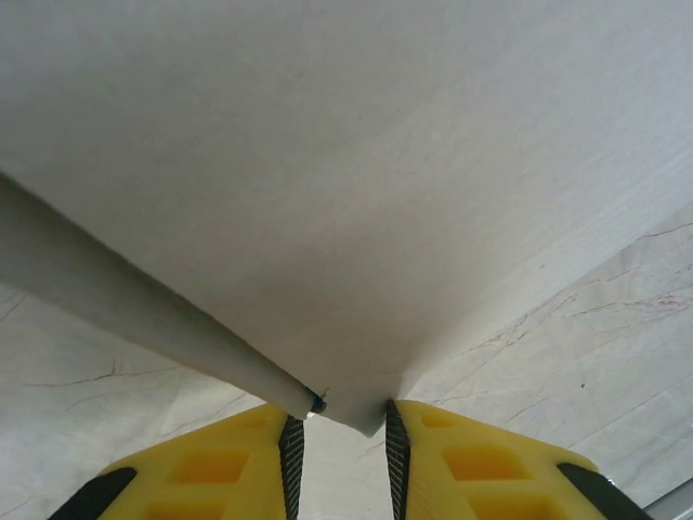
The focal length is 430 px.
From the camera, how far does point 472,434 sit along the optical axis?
7.1cm

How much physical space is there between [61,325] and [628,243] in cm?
14.8

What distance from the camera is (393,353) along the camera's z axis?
11.5 centimetres

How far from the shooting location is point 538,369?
13.8 centimetres

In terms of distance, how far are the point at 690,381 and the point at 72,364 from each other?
0.220m

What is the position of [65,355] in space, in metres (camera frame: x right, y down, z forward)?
(-0.056, 0.019, 0.086)

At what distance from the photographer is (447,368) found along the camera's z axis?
124 mm

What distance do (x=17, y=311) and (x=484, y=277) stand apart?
0.107 m

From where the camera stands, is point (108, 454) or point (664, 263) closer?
point (108, 454)

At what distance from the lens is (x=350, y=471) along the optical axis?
5.11 inches

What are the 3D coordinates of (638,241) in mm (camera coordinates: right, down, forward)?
(89, -6, 126)

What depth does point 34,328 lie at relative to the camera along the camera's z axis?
8.2 cm

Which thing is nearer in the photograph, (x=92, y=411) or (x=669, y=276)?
(x=92, y=411)

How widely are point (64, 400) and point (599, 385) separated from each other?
167mm

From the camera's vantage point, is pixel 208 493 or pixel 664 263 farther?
pixel 664 263

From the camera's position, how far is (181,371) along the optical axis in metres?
0.096

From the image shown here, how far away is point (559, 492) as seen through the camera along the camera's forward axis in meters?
0.055

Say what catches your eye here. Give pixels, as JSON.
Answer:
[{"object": "paper box", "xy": [347, 195]}]
